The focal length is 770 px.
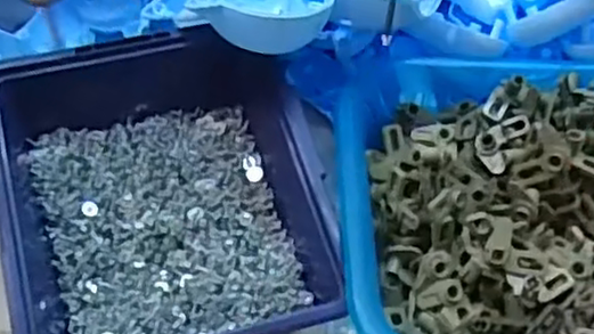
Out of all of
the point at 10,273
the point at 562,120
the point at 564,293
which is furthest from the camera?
the point at 562,120

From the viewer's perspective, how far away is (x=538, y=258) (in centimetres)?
35.9

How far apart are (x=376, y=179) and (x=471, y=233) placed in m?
0.054

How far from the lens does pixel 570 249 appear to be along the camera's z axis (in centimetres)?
37.0

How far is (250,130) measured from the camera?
1.377 feet

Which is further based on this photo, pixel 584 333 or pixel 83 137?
pixel 83 137

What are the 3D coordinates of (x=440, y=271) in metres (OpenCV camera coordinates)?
(0.066, 0.049, 0.358)

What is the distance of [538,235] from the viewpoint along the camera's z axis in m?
0.368

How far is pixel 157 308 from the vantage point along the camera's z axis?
0.364 metres

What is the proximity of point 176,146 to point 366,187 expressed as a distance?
0.104 metres

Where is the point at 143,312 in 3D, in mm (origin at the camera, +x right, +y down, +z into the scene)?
(-72, 69, 362)

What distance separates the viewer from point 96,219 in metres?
0.380

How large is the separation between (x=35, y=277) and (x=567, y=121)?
271 millimetres

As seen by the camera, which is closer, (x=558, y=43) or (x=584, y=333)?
(x=584, y=333)

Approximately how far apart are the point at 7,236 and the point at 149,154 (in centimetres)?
9.3

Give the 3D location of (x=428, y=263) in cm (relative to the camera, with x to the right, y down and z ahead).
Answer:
(6.1, 4.5, 36.0)

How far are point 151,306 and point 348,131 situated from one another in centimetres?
12.7

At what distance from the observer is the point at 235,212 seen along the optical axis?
39.2 centimetres

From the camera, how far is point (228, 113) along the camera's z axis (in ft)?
1.383

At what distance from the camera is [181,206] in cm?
39.2

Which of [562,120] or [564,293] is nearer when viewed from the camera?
[564,293]

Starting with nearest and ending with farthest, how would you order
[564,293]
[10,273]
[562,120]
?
[10,273]
[564,293]
[562,120]

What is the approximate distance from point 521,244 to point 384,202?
2.66 inches
